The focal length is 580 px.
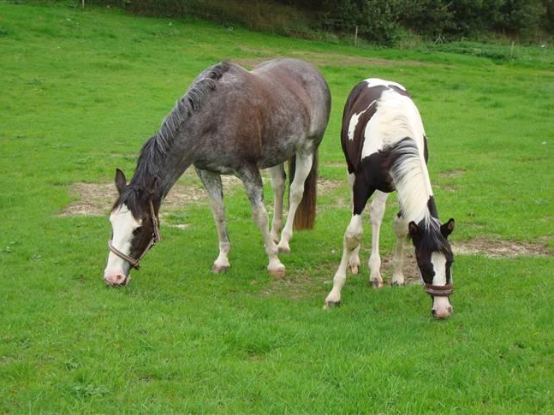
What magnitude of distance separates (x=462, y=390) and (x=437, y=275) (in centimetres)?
100

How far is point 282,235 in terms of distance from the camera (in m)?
7.66

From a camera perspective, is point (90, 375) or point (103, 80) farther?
point (103, 80)

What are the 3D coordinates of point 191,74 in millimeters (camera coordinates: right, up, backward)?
(-3006, 4689, -20476)

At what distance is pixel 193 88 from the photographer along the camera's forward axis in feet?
20.0

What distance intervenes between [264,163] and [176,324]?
2.49m

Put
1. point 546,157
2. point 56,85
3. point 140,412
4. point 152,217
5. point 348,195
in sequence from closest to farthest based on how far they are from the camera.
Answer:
point 140,412 < point 152,217 < point 348,195 < point 546,157 < point 56,85

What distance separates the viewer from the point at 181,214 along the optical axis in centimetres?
895

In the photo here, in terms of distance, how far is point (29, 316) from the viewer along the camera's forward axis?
501 cm

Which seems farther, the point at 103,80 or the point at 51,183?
the point at 103,80

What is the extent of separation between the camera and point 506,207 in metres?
9.16

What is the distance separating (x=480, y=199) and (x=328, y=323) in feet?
17.7

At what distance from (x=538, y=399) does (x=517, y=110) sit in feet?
50.8

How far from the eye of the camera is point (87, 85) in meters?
17.9

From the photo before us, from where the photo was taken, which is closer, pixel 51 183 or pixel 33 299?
pixel 33 299

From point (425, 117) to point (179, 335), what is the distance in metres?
14.0

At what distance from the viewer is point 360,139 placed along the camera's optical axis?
5925mm

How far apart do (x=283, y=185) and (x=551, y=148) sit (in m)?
8.16

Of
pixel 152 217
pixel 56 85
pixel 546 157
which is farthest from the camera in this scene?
pixel 56 85

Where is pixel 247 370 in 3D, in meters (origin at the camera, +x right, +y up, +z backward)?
(-0.21, -1.18, -4.20)

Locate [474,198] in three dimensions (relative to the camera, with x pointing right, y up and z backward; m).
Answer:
(3.25, 0.14, -9.62)

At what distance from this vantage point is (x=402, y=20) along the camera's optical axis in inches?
1531

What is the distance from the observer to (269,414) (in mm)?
3670
